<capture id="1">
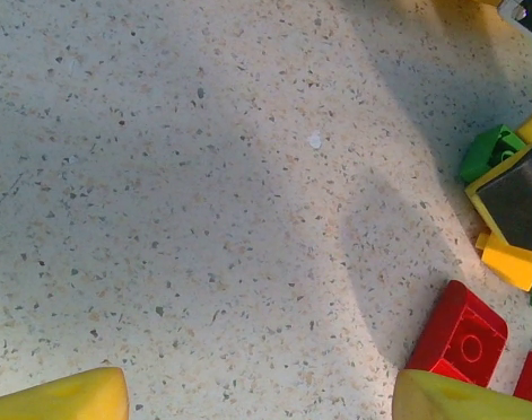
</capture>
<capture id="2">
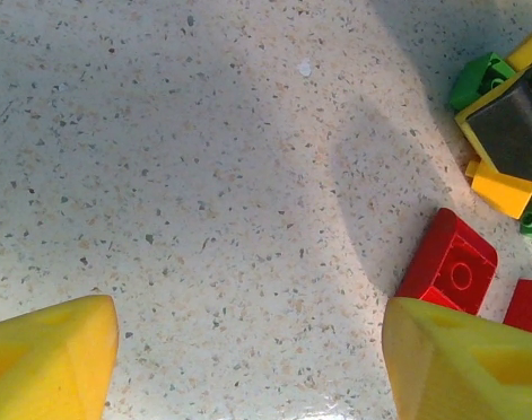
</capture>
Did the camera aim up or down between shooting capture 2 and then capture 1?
up
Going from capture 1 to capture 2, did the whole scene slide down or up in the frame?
up
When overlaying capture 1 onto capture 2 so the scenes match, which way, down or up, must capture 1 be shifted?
up
